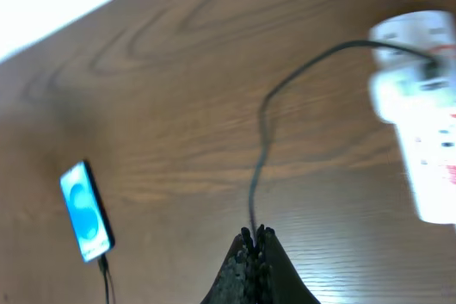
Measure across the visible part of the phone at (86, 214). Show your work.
True span ≈ 15.8 cm
Endpoints: (72, 168), (100, 255)
Span in pixels = √((100 - 72)² + (255 - 168)²) = 91 px
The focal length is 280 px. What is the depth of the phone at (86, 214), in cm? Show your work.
Distance = focal length · true span / span in pixels = 280 · 15.8 / 91 = 48.6 cm
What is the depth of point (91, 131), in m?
0.48
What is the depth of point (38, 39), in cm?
55.6
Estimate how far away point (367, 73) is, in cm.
31.5
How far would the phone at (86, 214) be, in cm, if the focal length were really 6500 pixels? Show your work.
Distance = focal length · true span / span in pixels = 6500 · 15.8 / 91 = 1128.6 cm
